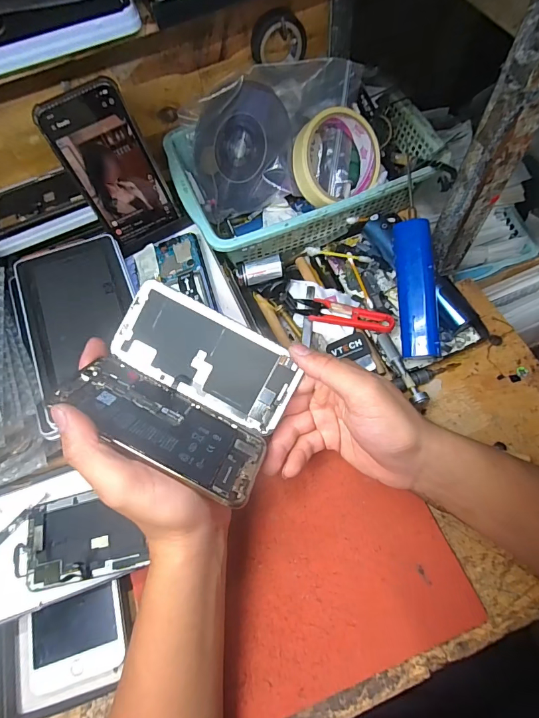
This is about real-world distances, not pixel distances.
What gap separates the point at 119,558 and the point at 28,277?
27.4 centimetres

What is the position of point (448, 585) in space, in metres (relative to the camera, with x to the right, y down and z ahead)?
(0.141, 0.178, 0.305)

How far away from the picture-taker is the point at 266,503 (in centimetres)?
34.3

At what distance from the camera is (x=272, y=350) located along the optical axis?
0.968ft

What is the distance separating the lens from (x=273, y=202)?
0.42 m

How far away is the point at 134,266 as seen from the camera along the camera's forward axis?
16.06 inches

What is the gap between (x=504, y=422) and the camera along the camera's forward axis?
356 millimetres

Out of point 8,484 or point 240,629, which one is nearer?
point 240,629

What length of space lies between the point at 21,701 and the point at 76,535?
0.396ft

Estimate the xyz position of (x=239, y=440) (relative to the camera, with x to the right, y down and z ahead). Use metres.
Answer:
(-0.022, 0.060, 0.288)

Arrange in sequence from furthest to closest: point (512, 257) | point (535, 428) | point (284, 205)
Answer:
point (512, 257) → point (284, 205) → point (535, 428)

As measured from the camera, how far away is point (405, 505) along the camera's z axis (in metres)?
0.33

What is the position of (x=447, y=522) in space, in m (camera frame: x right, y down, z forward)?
(0.151, 0.139, 0.328)

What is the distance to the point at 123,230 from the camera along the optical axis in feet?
1.34

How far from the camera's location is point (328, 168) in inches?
16.61

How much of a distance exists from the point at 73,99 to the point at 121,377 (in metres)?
0.24

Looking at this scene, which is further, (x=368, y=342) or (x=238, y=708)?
(x=368, y=342)

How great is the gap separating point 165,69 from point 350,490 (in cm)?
44.9

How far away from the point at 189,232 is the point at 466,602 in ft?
1.35

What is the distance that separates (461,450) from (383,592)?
13.7 centimetres

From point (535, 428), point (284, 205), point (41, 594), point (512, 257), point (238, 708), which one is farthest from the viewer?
point (512, 257)

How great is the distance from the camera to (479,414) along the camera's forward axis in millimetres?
363

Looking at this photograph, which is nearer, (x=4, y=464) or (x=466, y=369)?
(x=4, y=464)
